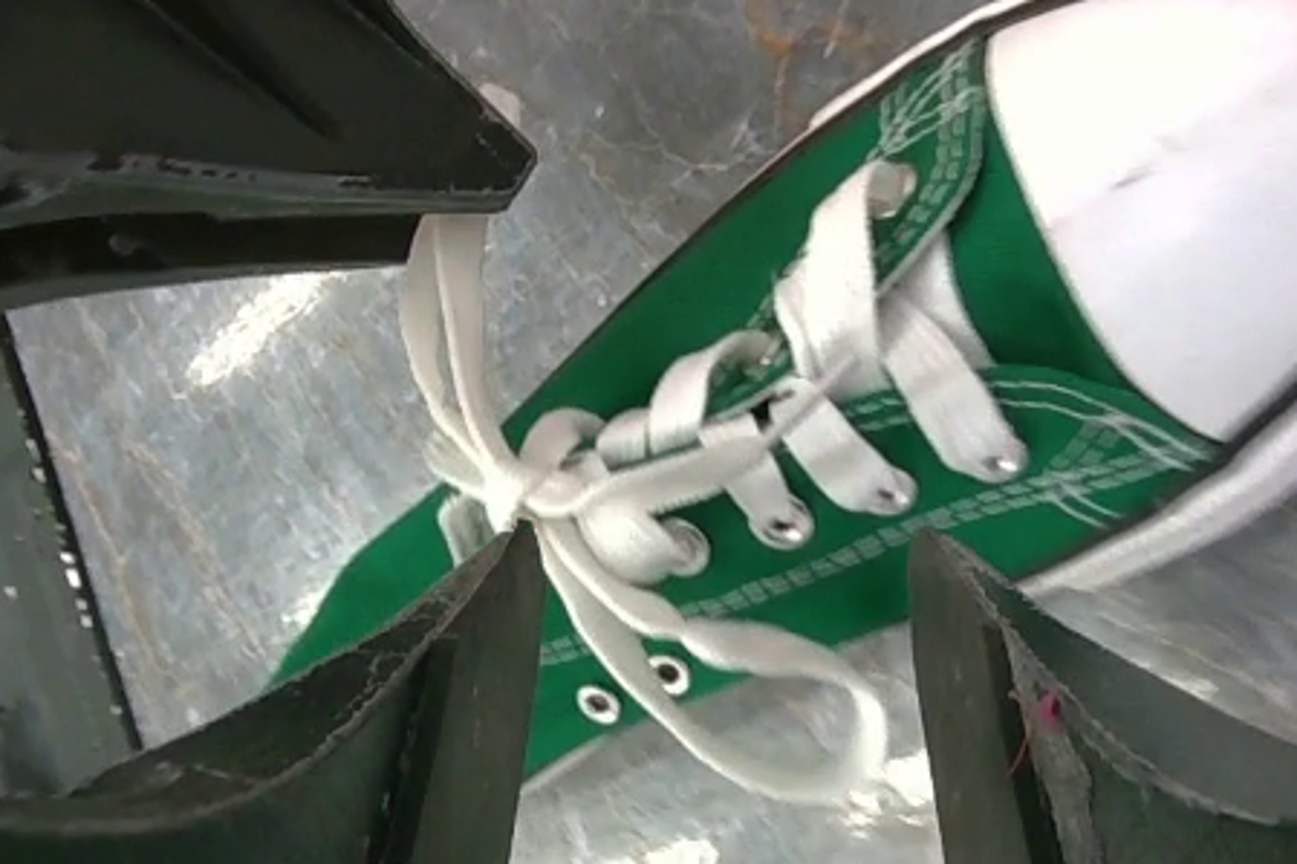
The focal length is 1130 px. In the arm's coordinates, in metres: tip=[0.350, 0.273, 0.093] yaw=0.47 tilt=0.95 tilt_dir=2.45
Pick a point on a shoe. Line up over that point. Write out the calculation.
Shoe: pixel (977, 287)
Going straight down, the gripper lands at: (823, 533)
Error right in the picture: about 0.023 m
Error up in the picture: about 0.037 m
Picture right, in the arm's axes = (cos(yaw), sin(yaw)) = (cos(0.47), sin(0.47)) = (0.892, 0.453)
Picture up, in the arm's axes = (-sin(yaw), cos(yaw)) = (-0.453, 0.892)
Move = error right * picture right + error up * picture up = 0.023 * (0.892, 0.453) + 0.037 * (-0.453, 0.892) = (0.004, 0.043) m
Goal = tip + move = (0.350, 0.273) + (0.004, 0.043) = (0.354, 0.316) m
Distance to move = sqrt(0.004^2 + 0.043^2) = 0.043 m
Lined up to begin with (within 0.02 m)? 0.043 >= 0.02, so no
